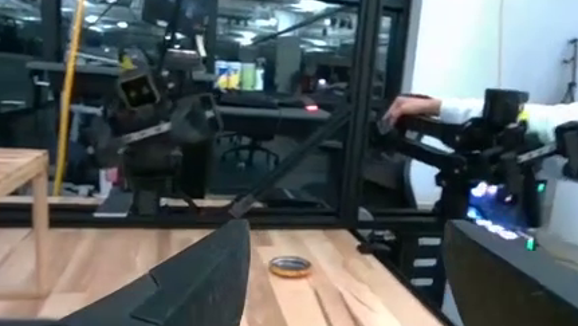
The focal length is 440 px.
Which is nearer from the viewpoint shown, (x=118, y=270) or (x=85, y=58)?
(x=118, y=270)

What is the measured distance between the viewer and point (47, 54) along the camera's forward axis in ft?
3.674

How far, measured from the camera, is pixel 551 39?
9.018 ft

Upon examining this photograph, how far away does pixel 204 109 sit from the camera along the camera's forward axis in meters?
0.578

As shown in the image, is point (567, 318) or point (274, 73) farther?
point (274, 73)

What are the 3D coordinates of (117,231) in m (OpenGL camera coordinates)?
(-0.285, -0.114, -0.725)

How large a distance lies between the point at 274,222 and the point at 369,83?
0.302 meters

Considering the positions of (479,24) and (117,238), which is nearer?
(117,238)

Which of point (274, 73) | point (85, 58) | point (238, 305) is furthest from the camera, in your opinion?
point (274, 73)

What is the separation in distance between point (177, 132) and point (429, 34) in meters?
2.757

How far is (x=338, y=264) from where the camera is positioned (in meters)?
0.650

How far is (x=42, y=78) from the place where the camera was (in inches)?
46.23

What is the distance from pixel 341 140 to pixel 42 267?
528mm

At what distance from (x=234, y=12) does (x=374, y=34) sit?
2813 mm

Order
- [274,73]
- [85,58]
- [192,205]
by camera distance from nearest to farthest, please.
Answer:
[192,205] → [85,58] → [274,73]

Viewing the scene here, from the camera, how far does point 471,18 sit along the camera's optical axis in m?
2.849

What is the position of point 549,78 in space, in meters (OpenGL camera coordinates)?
(1.703, 0.552, -2.790)

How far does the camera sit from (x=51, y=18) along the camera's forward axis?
110.7cm

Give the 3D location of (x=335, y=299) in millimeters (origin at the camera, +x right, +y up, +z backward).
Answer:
(60, -174, -548)

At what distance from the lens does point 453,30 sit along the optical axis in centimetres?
289.5

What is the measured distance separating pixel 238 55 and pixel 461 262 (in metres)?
3.445

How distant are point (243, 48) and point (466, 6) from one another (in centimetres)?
163.3

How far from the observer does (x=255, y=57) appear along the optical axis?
134.98 inches
